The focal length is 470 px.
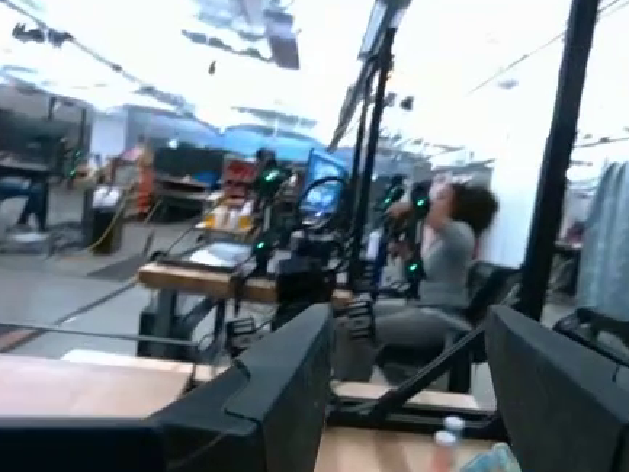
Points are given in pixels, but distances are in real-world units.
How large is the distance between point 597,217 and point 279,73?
337.6cm

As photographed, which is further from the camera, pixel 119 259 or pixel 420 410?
pixel 119 259

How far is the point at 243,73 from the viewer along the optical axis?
493.7 cm

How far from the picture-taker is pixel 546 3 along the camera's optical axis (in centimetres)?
323.7

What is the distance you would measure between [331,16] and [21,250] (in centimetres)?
382.9

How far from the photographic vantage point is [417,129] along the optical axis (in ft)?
15.188

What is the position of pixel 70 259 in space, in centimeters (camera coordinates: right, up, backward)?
(-244.0, -24.0, -508.1)

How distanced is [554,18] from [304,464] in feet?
13.426

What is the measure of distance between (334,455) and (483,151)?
14.242 ft

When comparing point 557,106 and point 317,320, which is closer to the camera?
point 317,320

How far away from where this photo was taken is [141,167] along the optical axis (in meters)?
5.150

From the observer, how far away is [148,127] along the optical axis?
16.778ft

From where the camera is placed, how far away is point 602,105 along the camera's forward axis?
374.0cm

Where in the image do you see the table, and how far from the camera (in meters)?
[394, 466], 0.638 meters

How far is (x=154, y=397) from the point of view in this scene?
45.2 centimetres

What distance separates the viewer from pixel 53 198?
17.042 feet

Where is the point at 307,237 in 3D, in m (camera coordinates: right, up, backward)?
(-0.008, -0.002, -0.644)
